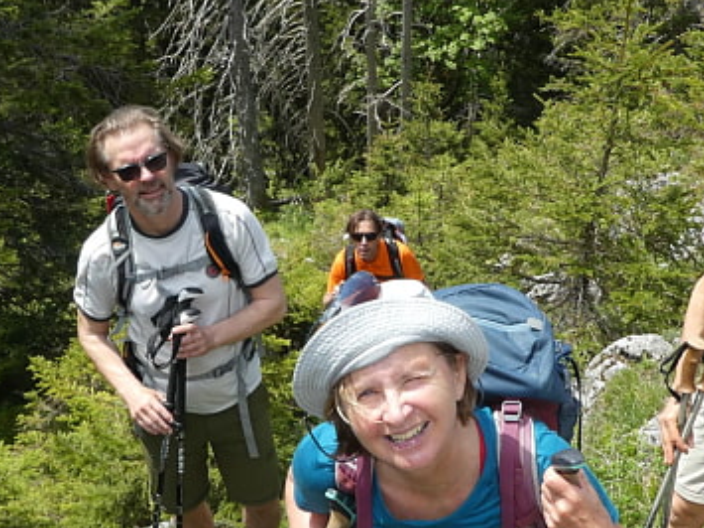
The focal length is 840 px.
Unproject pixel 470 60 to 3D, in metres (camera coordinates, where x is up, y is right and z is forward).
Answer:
(5.97, 3.56, 24.68)

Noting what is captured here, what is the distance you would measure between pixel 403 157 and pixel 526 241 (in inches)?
235

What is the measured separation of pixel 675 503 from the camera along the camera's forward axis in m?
3.29

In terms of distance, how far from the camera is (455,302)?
2.78 meters

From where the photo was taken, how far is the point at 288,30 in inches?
859

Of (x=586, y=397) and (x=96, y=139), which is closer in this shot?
(x=96, y=139)

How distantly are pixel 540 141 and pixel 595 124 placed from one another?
4.72 feet

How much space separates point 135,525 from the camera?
7.35 metres

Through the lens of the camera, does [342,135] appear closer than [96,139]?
No

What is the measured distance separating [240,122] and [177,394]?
14395 millimetres

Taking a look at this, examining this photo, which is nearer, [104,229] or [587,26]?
[104,229]

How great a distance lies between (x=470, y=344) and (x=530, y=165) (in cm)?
723

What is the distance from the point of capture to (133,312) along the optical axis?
3.99m

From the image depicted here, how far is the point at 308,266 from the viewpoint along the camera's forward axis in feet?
32.8

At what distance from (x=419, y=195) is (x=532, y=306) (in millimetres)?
9827

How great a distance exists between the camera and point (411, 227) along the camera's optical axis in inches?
478

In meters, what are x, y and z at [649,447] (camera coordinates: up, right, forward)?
(-1.19, 1.93, 5.16)

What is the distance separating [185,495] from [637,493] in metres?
2.54

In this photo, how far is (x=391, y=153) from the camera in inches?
596

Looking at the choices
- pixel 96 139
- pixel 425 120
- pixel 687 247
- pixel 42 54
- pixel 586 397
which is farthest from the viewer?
pixel 425 120

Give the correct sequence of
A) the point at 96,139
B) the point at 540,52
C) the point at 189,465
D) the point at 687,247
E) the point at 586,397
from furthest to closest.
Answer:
the point at 540,52 > the point at 687,247 > the point at 586,397 > the point at 189,465 > the point at 96,139

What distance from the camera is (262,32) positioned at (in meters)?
20.5

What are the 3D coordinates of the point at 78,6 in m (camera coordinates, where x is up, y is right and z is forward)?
(6.09, -6.39, 21.54)
